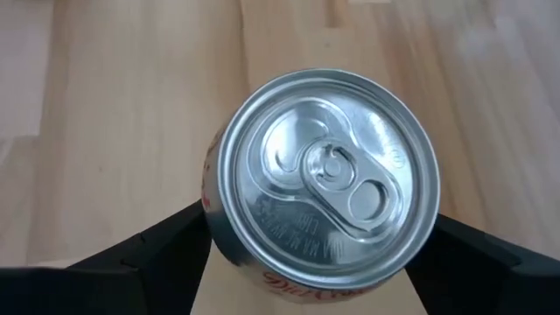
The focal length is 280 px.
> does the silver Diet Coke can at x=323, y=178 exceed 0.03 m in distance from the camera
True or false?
True.
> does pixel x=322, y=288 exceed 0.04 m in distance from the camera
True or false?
True.
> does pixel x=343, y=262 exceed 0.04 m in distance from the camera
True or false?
True.
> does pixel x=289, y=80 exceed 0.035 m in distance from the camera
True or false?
True.
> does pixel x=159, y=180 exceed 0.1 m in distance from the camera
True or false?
True.
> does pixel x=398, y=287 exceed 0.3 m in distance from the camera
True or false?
False.
